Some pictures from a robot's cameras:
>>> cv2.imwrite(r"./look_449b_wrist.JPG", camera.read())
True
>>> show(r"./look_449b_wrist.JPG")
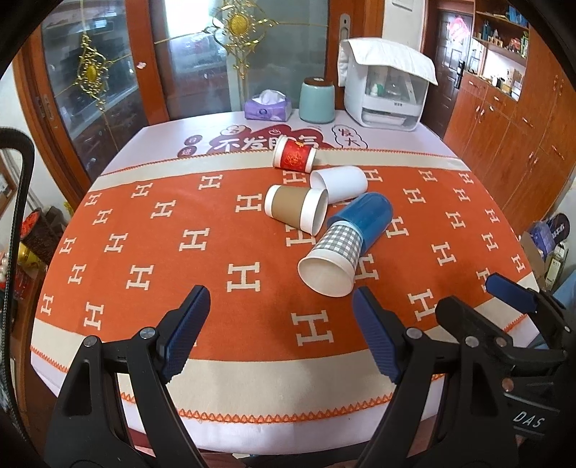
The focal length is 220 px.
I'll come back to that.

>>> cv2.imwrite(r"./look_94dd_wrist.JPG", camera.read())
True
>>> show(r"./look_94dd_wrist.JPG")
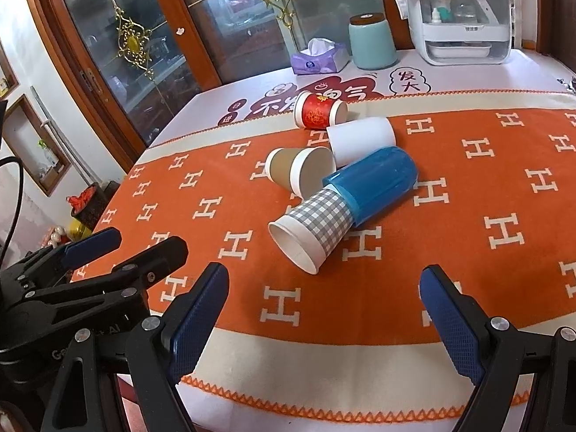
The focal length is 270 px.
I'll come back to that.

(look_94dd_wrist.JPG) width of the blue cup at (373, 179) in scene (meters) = 0.06
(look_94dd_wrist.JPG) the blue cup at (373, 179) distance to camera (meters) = 0.30
